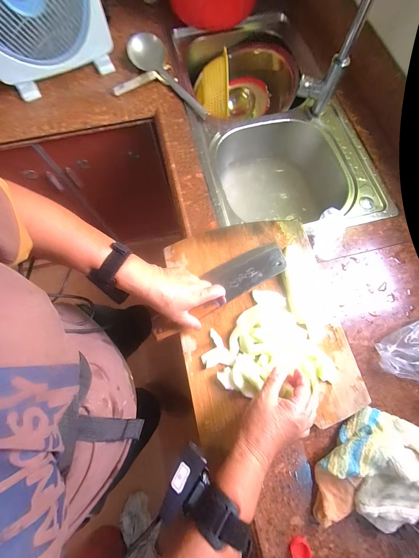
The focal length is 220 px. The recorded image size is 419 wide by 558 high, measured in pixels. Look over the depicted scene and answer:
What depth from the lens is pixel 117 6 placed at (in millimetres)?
653

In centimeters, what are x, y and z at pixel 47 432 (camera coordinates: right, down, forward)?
(-12.7, 12.1, 17.3)

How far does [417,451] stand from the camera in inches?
12.99

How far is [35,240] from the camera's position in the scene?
0.854ft

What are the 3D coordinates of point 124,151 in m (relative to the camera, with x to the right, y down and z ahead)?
(-0.263, -0.396, 0.682)

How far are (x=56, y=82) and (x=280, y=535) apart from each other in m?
1.094

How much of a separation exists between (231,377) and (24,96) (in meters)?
0.841

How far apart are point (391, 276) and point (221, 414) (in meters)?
0.433

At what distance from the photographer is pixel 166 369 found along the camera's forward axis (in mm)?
990

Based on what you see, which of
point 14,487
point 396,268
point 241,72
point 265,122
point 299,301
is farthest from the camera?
point 241,72

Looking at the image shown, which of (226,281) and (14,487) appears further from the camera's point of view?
(226,281)

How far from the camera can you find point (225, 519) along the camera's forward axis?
0.709 feet

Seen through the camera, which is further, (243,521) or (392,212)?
(392,212)

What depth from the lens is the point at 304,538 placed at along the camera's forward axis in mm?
337

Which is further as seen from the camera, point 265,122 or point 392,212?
point 265,122

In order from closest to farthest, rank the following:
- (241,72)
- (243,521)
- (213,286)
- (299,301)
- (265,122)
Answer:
(243,521) → (213,286) → (299,301) → (265,122) → (241,72)

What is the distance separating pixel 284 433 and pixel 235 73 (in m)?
1.053

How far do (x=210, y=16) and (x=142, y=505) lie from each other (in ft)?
5.852

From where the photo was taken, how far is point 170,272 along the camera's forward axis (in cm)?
34.2

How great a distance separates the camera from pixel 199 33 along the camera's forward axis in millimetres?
658

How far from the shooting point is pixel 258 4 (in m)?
0.680

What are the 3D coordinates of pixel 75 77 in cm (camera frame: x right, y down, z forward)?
(-36.2, -54.4, 59.4)

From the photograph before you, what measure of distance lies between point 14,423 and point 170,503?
197 millimetres
